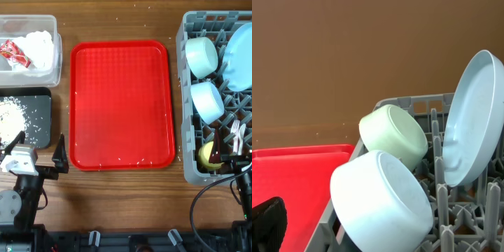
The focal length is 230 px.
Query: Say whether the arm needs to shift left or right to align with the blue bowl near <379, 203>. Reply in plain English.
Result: To bring the tool in line with the blue bowl near <379, 203>, nudge it left.
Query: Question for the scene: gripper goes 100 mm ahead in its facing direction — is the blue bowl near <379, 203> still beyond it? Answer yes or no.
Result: no
